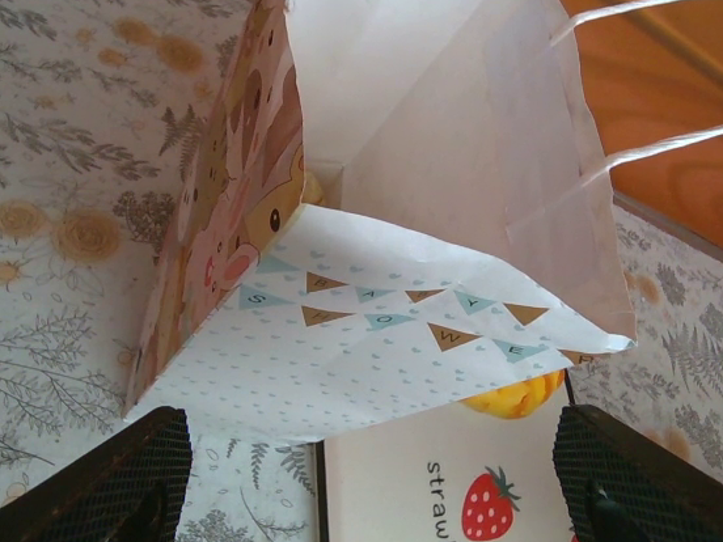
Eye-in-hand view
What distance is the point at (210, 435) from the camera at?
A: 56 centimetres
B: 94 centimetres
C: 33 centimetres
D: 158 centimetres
C

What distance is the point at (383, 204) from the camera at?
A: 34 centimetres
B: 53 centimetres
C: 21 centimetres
A

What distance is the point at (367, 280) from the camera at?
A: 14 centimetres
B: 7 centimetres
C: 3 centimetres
A

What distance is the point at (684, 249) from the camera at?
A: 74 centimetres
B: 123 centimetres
A

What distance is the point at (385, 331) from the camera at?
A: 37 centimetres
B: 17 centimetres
B

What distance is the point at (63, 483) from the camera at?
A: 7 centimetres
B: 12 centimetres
A

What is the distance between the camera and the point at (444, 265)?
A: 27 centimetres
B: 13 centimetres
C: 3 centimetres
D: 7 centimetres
B

